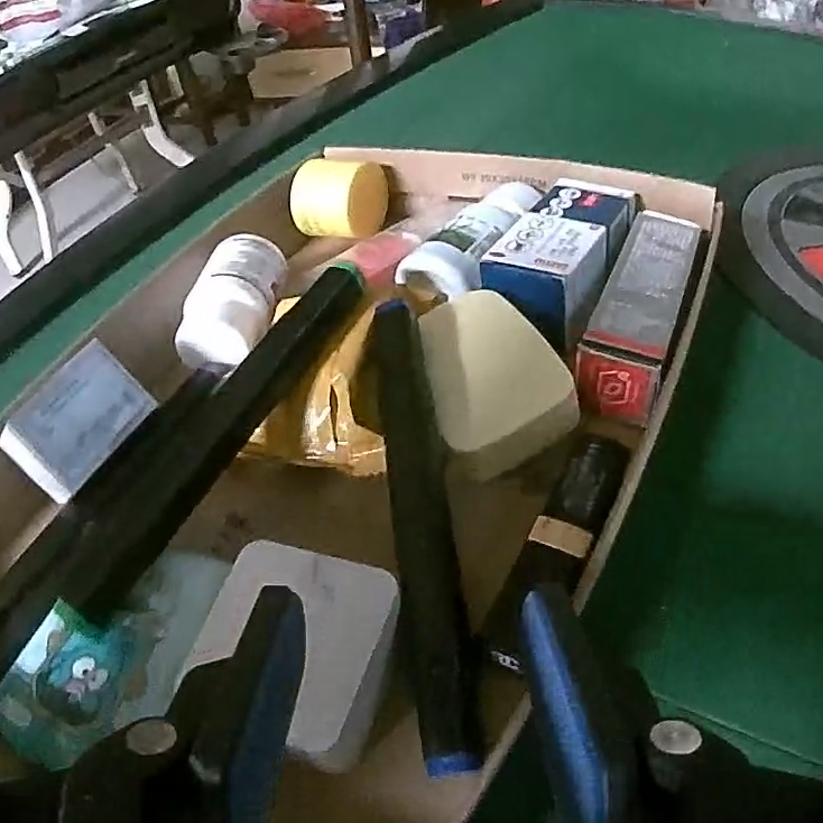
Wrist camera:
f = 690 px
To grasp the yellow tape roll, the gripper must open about 4.6 cm.
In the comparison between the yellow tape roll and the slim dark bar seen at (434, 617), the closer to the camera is the slim dark bar.
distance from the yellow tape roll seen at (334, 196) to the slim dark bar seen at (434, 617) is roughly 21.3 cm
